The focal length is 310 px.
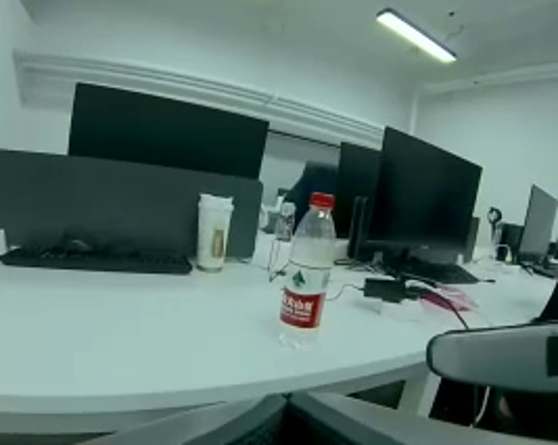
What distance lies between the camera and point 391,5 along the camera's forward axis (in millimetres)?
3223

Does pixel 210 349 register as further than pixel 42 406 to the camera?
Yes

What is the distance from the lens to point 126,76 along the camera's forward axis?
2.893 metres

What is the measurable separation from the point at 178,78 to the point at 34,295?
124.97 inches

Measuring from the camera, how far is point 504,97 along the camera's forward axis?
362.0 centimetres

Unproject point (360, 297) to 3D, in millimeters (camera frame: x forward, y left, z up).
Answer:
(751, -201, -184)

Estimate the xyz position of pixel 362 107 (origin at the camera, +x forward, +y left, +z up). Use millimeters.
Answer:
(4254, -1157, 1613)

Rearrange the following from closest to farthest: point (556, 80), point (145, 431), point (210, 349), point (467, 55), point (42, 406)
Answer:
point (145, 431) < point (42, 406) < point (210, 349) < point (556, 80) < point (467, 55)

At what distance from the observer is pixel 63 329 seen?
1.241 ft

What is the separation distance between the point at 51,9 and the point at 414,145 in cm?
360.7

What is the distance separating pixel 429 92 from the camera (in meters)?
4.573

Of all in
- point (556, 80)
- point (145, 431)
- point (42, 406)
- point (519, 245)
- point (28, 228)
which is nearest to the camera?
point (145, 431)

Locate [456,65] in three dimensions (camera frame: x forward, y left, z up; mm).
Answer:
(4104, -2588, 2339)

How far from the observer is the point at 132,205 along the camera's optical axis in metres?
0.777

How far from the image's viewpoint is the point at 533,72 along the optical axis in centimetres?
318.2

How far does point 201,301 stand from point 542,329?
0.548 metres

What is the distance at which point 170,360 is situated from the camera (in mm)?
363

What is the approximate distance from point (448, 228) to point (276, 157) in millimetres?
3143

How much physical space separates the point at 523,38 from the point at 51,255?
5.169 meters

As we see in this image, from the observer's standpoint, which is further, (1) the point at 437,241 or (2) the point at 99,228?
(1) the point at 437,241

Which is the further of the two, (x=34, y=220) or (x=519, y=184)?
(x=519, y=184)

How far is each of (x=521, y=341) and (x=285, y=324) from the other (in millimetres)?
356

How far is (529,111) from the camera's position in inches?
130.76
